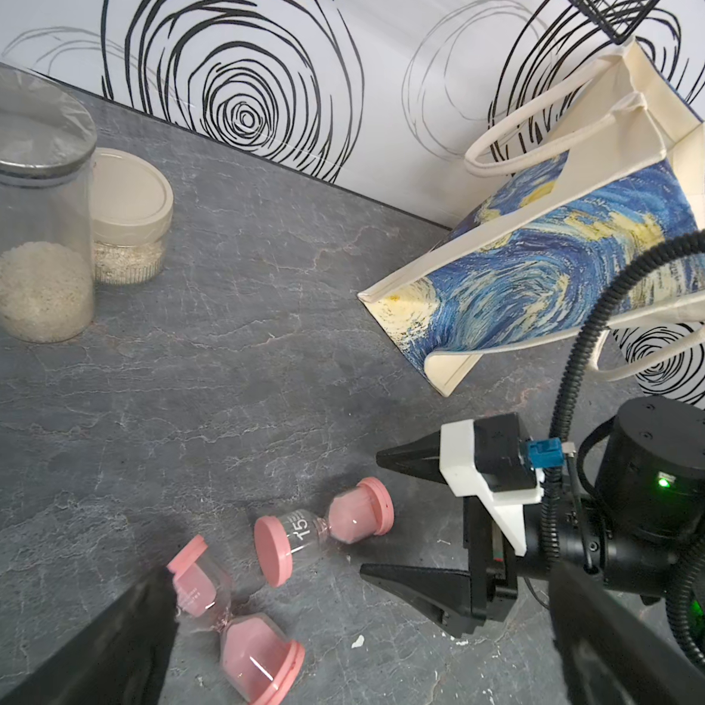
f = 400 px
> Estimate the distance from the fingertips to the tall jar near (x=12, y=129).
9.9 inches
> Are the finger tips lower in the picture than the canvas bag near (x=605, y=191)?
yes
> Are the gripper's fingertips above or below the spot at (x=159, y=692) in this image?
above
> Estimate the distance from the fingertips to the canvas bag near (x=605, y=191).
13.0 inches
